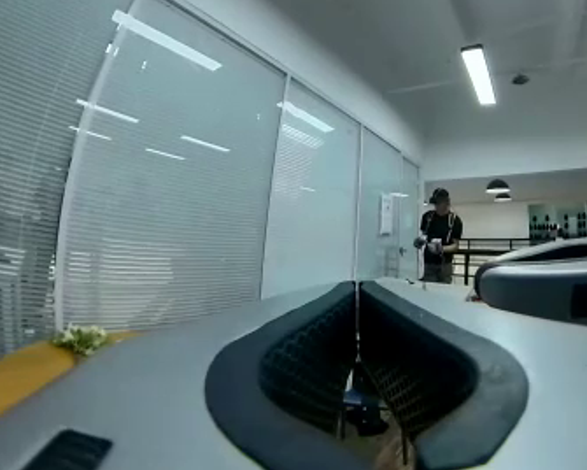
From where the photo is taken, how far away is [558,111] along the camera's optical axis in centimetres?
262.3

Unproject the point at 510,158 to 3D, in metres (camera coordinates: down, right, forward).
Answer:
(-1.068, 3.523, 3.291)

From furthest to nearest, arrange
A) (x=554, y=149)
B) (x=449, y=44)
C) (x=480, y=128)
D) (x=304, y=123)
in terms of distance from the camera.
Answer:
(x=480, y=128) > (x=554, y=149) > (x=449, y=44) > (x=304, y=123)

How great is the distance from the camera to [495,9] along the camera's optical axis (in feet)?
5.729

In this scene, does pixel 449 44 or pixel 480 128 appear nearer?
pixel 449 44

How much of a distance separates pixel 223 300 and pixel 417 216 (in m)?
3.512

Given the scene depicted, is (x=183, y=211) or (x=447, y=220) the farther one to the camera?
(x=447, y=220)

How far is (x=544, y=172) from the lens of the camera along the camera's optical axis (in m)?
2.983

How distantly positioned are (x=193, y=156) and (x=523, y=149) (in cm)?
464.9

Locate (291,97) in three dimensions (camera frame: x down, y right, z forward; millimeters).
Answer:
(-1076, -47, 1923)

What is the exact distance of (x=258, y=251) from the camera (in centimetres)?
186.1

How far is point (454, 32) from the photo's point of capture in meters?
2.203

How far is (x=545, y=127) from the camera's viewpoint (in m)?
2.817

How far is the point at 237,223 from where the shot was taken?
172.4cm

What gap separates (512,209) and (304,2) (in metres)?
8.039

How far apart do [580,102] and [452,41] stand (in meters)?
2.638

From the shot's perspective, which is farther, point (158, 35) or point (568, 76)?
point (568, 76)

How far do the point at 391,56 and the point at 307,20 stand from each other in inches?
67.17

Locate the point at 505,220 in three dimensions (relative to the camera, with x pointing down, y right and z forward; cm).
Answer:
(-10.0, 623.3, 642.9)

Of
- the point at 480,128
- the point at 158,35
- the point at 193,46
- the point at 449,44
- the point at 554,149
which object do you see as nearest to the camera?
the point at 158,35

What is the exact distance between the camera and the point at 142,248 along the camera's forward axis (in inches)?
53.06

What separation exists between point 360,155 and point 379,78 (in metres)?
1.287

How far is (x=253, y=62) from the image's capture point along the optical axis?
162.4cm
